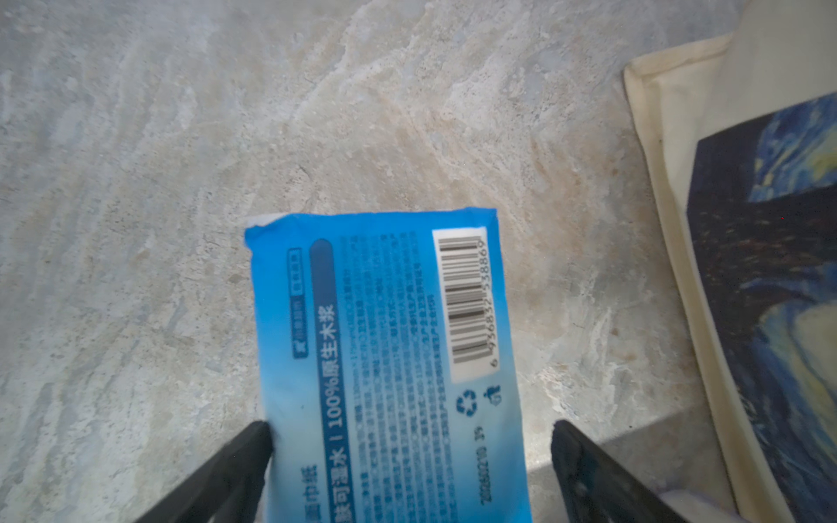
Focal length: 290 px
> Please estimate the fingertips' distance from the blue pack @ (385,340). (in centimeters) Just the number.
3.1
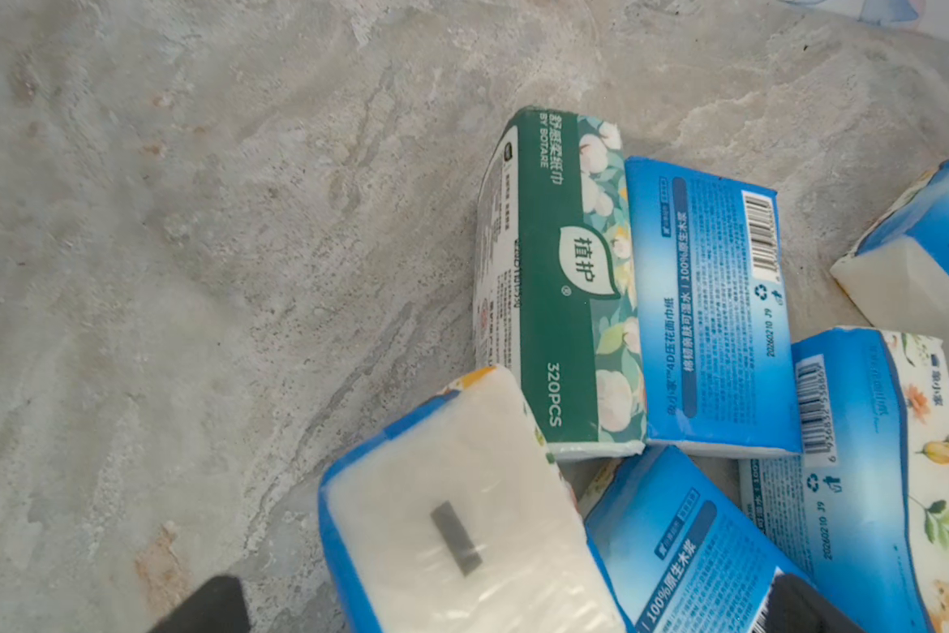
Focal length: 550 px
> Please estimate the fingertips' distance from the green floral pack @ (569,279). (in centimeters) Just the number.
13.8
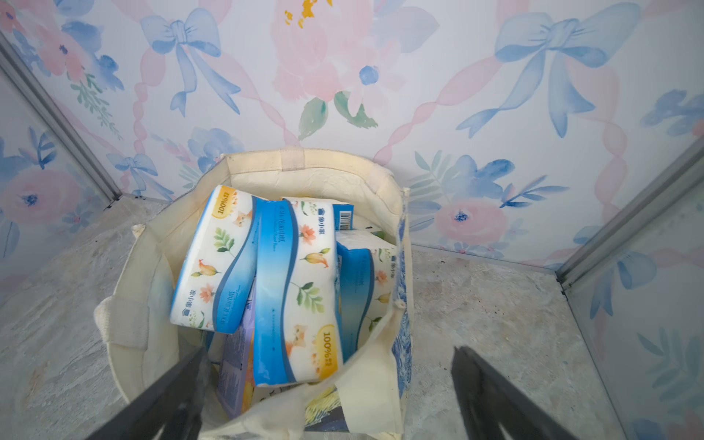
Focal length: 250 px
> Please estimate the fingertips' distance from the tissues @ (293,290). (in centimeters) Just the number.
11.0
